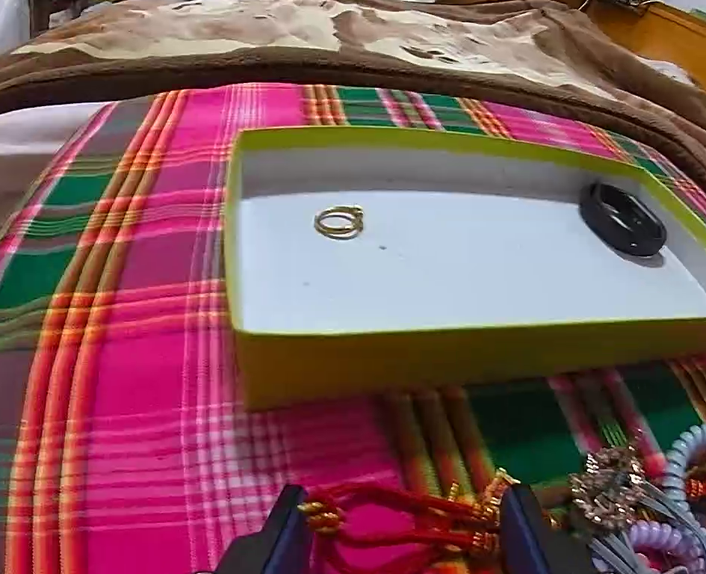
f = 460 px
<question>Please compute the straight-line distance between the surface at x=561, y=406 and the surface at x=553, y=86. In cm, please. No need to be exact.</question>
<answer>86 cm</answer>
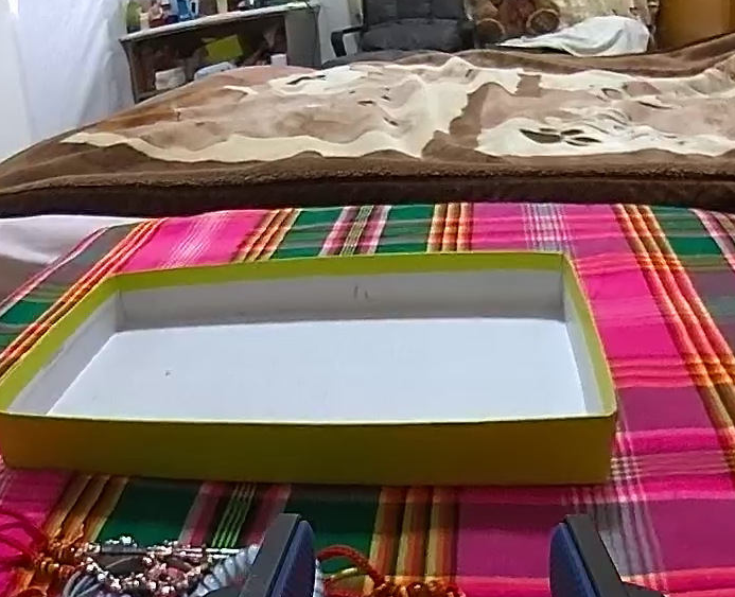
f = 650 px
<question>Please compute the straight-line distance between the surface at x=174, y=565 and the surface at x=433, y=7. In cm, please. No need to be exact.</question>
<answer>257 cm</answer>
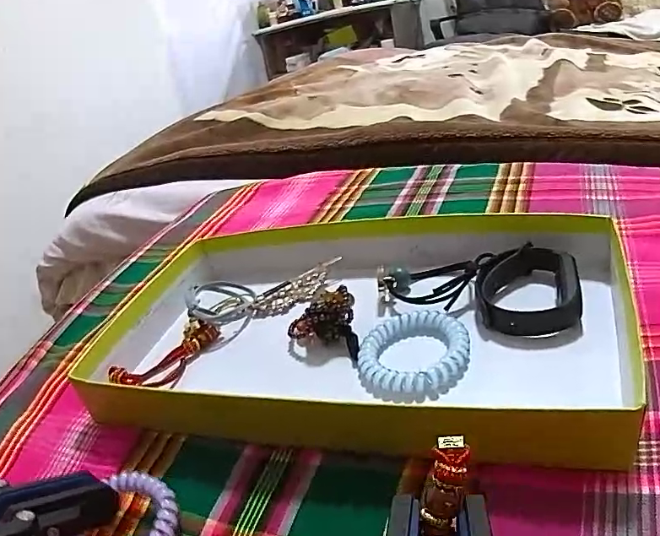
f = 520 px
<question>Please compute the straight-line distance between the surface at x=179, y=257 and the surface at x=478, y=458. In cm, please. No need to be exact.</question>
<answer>25 cm</answer>
